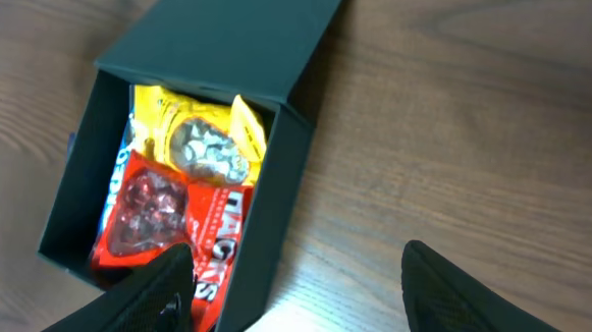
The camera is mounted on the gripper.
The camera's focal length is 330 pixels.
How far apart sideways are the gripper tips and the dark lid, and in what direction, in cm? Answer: 6.1 centimetres left to line up with the dark lid.
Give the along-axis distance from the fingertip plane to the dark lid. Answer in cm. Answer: Still 24.1 centimetres.
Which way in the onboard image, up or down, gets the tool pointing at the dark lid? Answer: Direction: up.
